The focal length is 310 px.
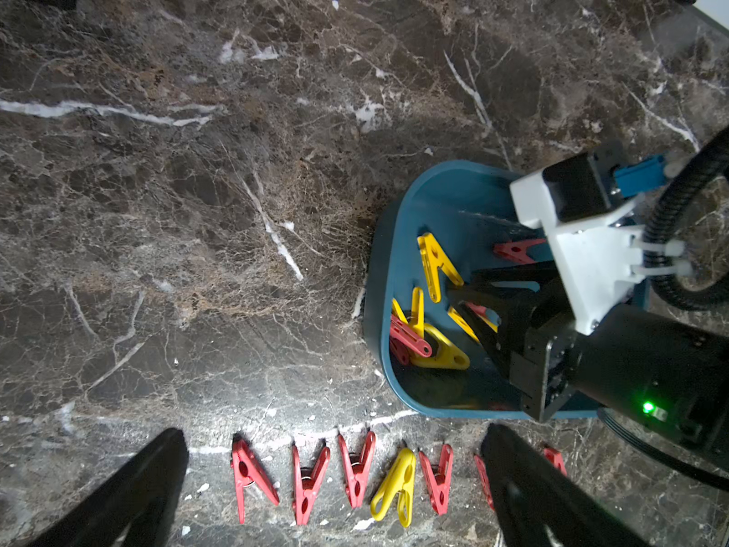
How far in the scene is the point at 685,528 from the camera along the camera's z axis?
1.443ft

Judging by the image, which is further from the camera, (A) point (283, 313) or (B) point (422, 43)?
(B) point (422, 43)

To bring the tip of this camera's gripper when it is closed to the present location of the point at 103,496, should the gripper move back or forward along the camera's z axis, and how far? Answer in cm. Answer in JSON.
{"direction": "back", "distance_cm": 3.3}

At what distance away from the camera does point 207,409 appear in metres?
0.222

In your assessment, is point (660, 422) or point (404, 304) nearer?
point (660, 422)

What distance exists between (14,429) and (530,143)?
18.63 inches

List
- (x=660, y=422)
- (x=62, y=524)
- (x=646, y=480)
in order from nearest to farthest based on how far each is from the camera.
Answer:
(x=62, y=524)
(x=660, y=422)
(x=646, y=480)

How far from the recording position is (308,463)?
0.253m

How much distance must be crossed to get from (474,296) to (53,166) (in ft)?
1.008

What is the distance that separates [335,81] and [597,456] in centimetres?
45.8

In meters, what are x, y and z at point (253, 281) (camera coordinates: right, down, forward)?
(-0.087, 0.005, 0.231)

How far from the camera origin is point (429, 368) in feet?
0.899

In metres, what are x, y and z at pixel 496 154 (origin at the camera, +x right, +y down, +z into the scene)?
(0.126, -0.108, 0.311)

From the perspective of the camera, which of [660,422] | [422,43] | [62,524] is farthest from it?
[422,43]

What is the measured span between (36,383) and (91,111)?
0.174m

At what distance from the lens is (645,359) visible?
0.574 feet

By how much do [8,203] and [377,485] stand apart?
0.339 m

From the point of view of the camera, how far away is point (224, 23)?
214 millimetres

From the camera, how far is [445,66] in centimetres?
28.6

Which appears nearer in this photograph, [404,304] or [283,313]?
[283,313]

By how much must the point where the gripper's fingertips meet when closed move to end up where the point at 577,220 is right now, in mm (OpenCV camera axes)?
(121, -74, 78)

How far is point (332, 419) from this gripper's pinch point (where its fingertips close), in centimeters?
17.8

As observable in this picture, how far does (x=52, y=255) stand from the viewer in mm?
181

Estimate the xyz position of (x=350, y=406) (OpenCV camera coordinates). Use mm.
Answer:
(-14, 106, 265)

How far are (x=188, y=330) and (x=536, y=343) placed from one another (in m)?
0.229

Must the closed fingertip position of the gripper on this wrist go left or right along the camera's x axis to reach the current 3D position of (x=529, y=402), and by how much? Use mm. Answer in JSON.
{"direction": "right", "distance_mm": 113}

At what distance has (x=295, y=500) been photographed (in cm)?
23.9
